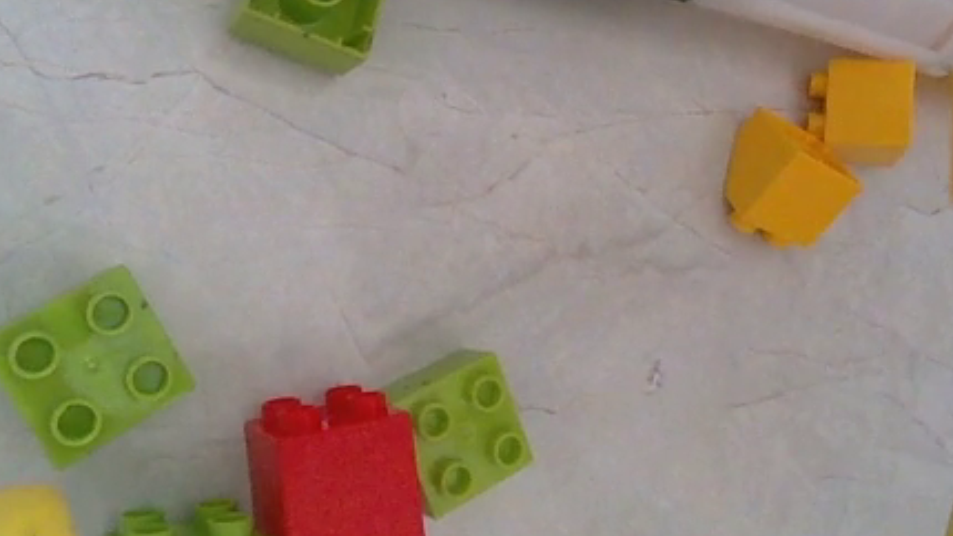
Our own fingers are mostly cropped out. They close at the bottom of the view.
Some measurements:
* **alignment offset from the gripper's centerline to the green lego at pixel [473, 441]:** left by 0.8cm, down by 7.9cm
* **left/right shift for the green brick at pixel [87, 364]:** left by 8.7cm
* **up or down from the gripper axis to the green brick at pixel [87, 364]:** down
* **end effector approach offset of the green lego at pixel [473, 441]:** 10.3cm
